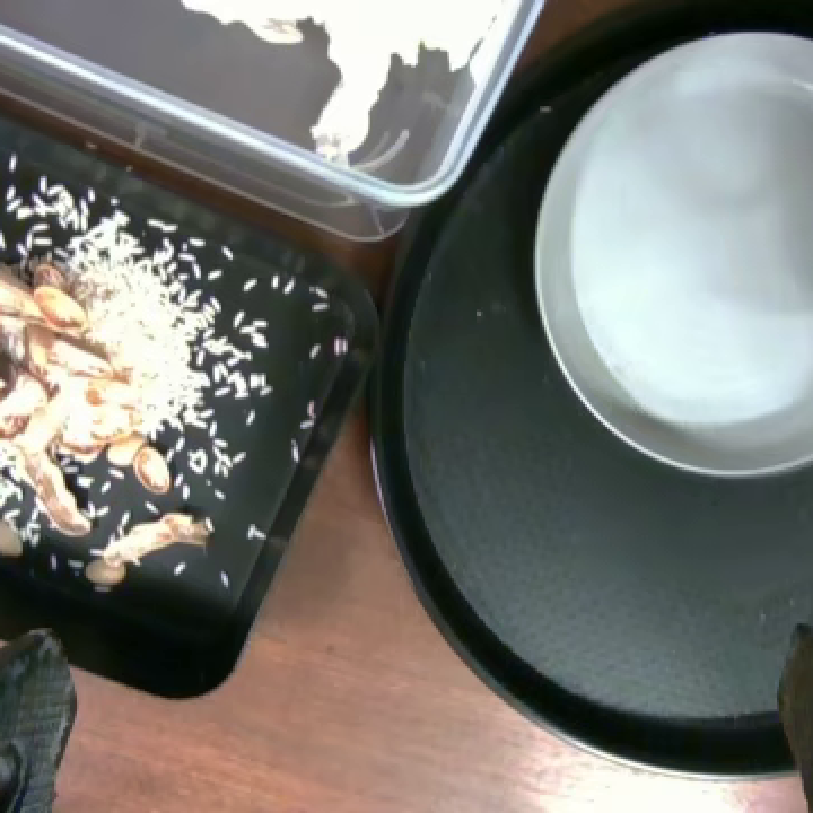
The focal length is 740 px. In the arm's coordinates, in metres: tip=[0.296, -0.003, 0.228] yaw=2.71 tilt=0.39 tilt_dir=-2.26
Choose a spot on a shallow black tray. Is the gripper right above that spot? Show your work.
Shallow black tray: at (152, 633)
Where the gripper would land: (379, 443)
Offset right in the image ≈ -0.100 m
Offset up in the image ≈ -0.087 m
Image right, in the arm's axes = (cos(yaw), sin(yaw)) = (cos(2.71), sin(2.71)) = (-0.908, 0.418)
Image up, in the arm's axes = (-sin(yaw), cos(yaw)) = (-0.418, -0.908)
Move = offset right * image right + offset up * image up = -0.100 * (-0.908, 0.418) + (-0.087) * (-0.418, -0.908) = (0.127, 0.037) m
New position = tip + move = (0.296, -0.003) + (0.127, 0.037) = (0.423, 0.034) m
Distance to move = sqrt(0.127^2 + 0.037^2) = 0.132 m
Lined up (within 0.02 m)? 0.132 >= 0.02, so no
